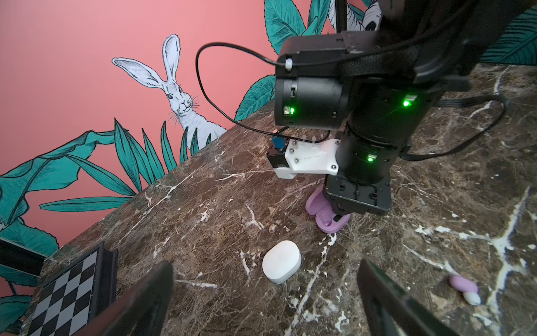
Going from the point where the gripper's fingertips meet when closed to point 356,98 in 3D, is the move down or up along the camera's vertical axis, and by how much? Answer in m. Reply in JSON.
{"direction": "up", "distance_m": 0.099}

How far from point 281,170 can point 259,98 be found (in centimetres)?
49.1

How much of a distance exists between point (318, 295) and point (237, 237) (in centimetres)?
16.2

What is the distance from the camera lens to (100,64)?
0.435m

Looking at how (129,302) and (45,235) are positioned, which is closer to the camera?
(129,302)

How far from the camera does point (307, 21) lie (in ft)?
2.225

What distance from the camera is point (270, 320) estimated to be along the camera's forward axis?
25.1 cm

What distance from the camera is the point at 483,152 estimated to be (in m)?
0.306

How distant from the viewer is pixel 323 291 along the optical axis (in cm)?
25.3

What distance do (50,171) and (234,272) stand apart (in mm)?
514

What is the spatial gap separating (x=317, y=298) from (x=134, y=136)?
0.564m

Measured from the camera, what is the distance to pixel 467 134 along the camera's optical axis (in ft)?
1.101

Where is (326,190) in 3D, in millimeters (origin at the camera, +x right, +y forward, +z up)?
(70, 209, -29)

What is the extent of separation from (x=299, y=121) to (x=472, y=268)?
0.268 metres

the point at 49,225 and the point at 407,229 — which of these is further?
the point at 49,225

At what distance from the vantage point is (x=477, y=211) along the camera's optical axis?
256mm

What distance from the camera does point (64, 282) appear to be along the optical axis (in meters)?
0.365

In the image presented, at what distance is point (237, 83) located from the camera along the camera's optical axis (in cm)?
62.9

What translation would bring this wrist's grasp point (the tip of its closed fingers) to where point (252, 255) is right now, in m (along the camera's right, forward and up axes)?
(-0.017, 0.225, -0.096)

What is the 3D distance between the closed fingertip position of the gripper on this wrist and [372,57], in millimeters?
140

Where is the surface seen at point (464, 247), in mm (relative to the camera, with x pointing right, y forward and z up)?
(252, 236, -100)

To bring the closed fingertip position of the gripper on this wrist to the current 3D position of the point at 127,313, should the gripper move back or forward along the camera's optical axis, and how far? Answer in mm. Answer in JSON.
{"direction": "back", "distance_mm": 29}

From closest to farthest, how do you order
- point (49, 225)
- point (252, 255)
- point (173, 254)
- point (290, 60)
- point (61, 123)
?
point (290, 60)
point (252, 255)
point (173, 254)
point (61, 123)
point (49, 225)

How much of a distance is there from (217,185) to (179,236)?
0.427 feet

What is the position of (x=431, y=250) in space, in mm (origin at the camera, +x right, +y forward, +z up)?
(220, 245, -107)

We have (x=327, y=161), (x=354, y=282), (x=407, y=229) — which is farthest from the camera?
(x=407, y=229)

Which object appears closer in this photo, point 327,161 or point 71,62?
point 327,161
